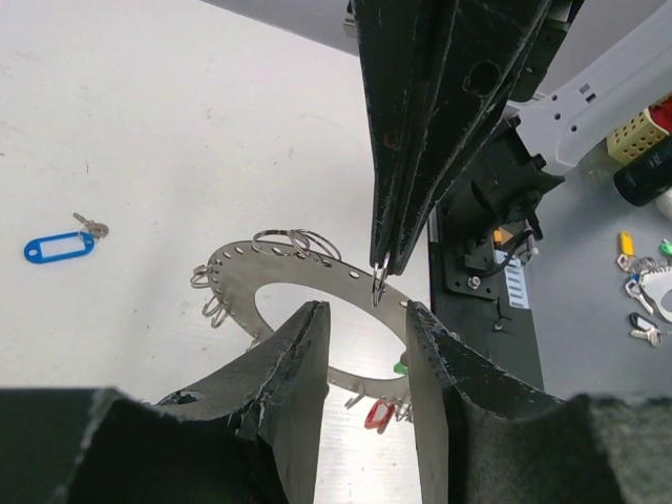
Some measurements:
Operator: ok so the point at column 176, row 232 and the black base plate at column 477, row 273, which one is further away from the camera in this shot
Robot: The black base plate at column 477, row 273
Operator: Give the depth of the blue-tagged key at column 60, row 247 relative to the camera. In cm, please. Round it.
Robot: ~39 cm
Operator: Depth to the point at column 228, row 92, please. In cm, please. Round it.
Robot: ~53 cm
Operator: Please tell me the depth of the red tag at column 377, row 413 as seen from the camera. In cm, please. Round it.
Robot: ~40 cm
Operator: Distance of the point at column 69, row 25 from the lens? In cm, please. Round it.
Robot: ~50 cm
